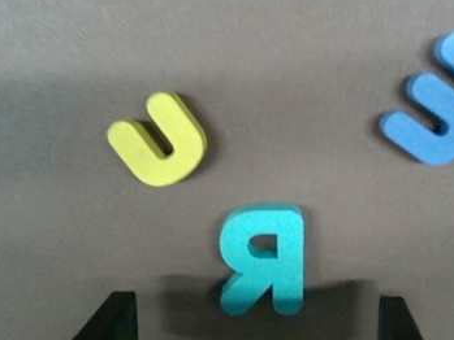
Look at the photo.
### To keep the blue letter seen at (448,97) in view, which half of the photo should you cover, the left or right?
Left

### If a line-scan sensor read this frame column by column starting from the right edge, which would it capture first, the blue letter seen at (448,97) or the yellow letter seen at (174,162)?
The blue letter

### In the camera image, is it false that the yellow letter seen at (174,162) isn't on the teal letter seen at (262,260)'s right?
No

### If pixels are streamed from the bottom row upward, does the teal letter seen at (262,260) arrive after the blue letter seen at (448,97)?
No

